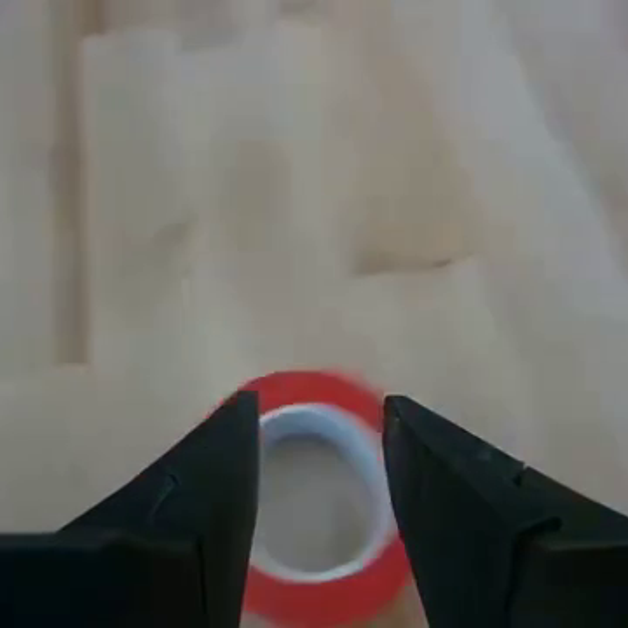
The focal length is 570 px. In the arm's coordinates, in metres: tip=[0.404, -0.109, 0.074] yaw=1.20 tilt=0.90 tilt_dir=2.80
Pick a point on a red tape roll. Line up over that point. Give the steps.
Red tape roll: at (307, 480)
Where the gripper would land: (313, 501)
Gap right in the picture ≈ -0.001 m
Gap up in the picture ≈ 0.006 m
Picture right, in the arm's axes = (cos(yaw), sin(yaw)) = (cos(1.20), sin(1.20)) = (0.362, 0.932)
Picture up, in the arm's axes = (-sin(yaw), cos(yaw)) = (-0.932, 0.362)
Move = gap right × picture right + gap up × picture up = -0.001 × (0.362, 0.932) + 0.006 × (-0.932, 0.362) = (-0.006, 0.001) m
New position = tip + move = (0.404, -0.109) + (-0.006, 0.001) = (0.398, -0.108) m
Distance to move = √((-0.006)² + 0.001²) = 0.006 m
Lined up to begin with (within 0.02 m)? 0.006 < 0.02, so yes
